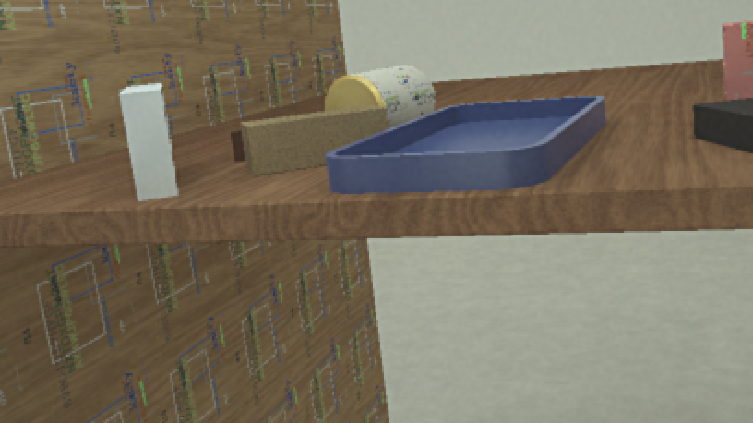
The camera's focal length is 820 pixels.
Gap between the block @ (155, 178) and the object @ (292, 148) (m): 0.062m
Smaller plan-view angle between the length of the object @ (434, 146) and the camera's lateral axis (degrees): 66°
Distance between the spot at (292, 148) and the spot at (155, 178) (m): 0.122m
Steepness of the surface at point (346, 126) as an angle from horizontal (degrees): 90°
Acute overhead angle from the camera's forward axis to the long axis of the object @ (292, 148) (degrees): 74°
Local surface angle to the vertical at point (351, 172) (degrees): 0°
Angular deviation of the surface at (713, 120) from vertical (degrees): 0°
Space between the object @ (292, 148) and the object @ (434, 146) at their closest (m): 0.008m
